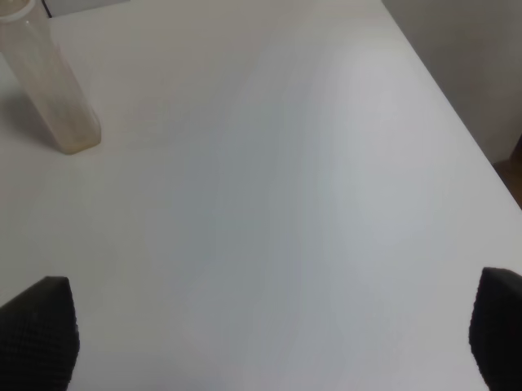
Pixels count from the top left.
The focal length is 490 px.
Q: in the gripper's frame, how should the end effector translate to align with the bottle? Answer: 189 mm to the left / 28 mm up
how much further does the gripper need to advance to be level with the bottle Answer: 320 mm
